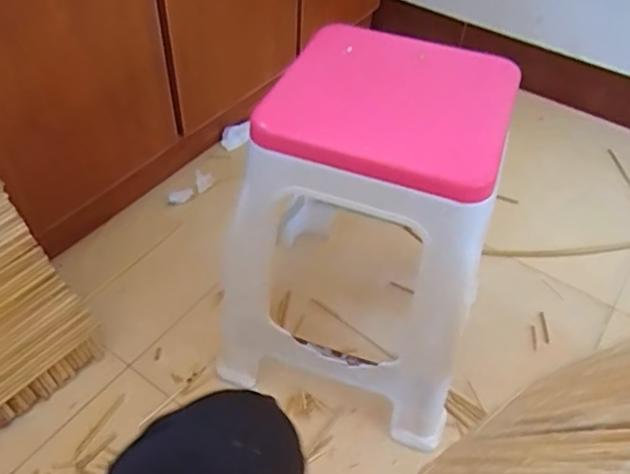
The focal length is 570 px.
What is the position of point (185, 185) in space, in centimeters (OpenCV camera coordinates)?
(-25.4, -10.1, 110.8)

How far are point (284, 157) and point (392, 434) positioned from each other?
0.448m

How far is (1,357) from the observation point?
0.749 m

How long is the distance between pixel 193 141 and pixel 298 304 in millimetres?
402

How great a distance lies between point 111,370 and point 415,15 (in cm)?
115.3

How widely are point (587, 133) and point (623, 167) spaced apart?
0.390 ft

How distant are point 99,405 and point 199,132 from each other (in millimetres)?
545

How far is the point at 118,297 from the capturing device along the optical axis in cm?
94.6

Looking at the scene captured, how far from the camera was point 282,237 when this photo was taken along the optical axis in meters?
1.060

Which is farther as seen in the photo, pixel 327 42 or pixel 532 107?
pixel 532 107

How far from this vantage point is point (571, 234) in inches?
43.25

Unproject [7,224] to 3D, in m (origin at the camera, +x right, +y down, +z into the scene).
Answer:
(-0.390, -0.016, 0.718)

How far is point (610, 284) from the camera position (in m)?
1.015

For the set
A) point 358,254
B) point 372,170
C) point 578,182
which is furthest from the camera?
point 578,182

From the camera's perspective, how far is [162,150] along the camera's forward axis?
3.445 ft

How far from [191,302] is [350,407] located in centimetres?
31.8

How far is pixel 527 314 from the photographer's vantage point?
989mm

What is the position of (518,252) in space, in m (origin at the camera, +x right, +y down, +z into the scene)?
(0.381, 0.028, 1.060)

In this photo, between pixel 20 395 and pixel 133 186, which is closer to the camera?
pixel 20 395

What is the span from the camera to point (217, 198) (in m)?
1.102

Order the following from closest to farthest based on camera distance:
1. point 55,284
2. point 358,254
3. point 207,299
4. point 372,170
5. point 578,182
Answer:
point 372,170 → point 55,284 → point 207,299 → point 358,254 → point 578,182

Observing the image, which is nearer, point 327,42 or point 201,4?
point 327,42

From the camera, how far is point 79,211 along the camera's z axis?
948 mm
